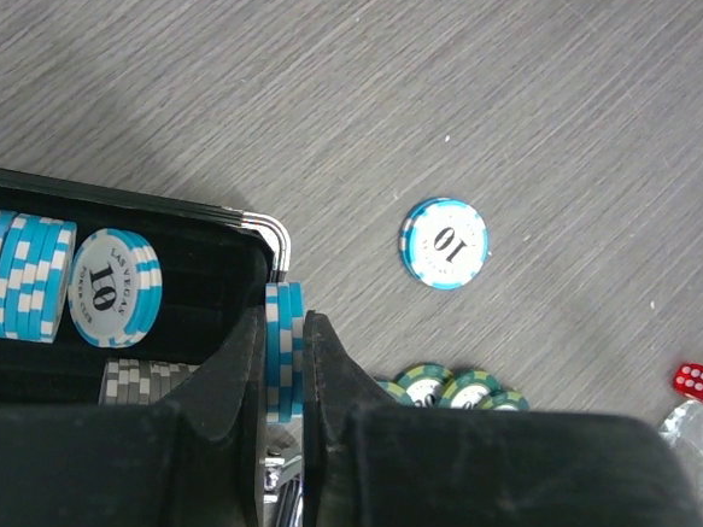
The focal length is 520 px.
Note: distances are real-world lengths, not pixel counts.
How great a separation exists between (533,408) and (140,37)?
0.819 feet

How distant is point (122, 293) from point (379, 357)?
0.123m

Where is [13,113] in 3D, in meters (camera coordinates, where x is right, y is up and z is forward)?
(-0.121, 0.054, 0.172)

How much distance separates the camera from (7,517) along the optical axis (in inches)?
1.09

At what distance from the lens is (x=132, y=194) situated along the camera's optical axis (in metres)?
0.160

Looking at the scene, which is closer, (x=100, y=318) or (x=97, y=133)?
(x=100, y=318)

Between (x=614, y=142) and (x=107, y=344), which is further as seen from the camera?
(x=614, y=142)

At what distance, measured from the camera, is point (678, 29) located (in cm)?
28.0

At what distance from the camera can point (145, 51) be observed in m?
0.186

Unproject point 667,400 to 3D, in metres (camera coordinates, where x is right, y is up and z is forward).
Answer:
(0.175, -0.077, 0.313)

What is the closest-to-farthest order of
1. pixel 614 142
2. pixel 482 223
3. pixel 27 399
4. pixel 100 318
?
1. pixel 100 318
2. pixel 27 399
3. pixel 482 223
4. pixel 614 142

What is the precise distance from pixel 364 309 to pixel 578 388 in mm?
132

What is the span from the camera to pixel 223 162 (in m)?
0.202

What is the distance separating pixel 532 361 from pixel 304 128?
6.41 inches

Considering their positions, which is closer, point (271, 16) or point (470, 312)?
point (271, 16)

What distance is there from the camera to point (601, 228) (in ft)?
0.914

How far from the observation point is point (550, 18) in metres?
0.251

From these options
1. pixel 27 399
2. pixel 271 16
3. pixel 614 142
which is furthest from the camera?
pixel 614 142

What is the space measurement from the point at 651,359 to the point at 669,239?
0.066 meters

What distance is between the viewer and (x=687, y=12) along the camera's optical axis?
28.1cm

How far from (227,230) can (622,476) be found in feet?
0.507

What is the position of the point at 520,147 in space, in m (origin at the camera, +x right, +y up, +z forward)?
(0.078, 0.055, 0.254)

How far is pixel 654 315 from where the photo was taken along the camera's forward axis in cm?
30.0
